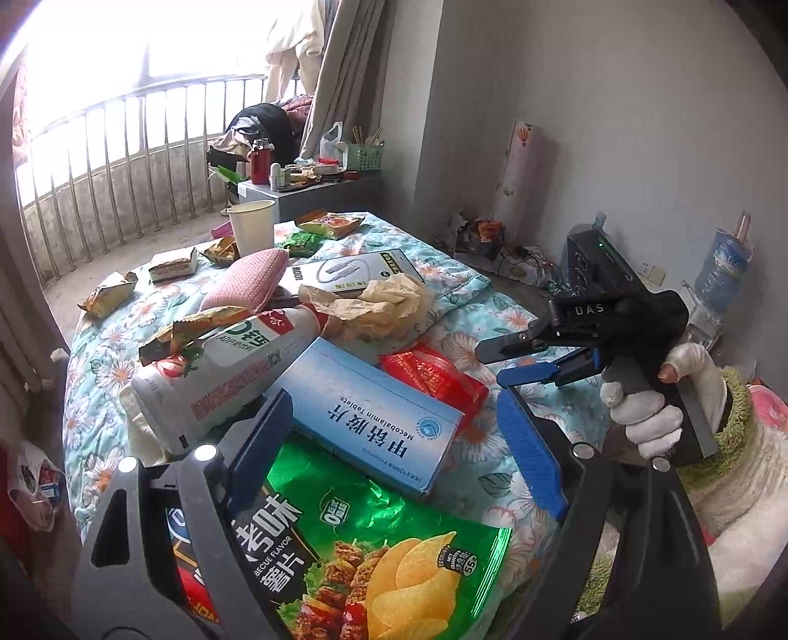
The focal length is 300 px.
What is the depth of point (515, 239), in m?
1.637
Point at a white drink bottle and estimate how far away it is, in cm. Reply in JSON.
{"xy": [222, 374], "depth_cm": 17.7}
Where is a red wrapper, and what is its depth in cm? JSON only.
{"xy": [434, 374], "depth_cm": 23.9}
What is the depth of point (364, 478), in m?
0.179
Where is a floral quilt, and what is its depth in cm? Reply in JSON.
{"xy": [473, 291], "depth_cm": 40.9}
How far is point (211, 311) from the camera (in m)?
0.221
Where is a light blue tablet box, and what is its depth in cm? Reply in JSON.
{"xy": [370, 414], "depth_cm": 19.8}
